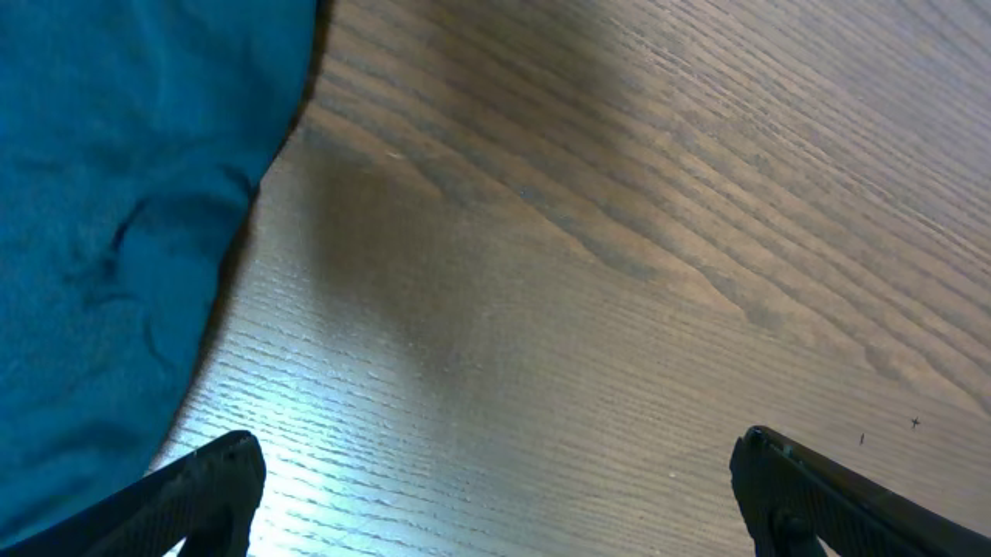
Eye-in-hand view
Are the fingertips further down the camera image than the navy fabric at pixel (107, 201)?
Yes.

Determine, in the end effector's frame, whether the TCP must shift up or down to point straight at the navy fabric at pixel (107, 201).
Up.

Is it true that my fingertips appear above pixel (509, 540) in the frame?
Yes.

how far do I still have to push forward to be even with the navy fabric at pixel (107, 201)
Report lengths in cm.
7.7 centimeters.

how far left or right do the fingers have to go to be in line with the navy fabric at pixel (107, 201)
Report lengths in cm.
12.0 centimeters to the left.

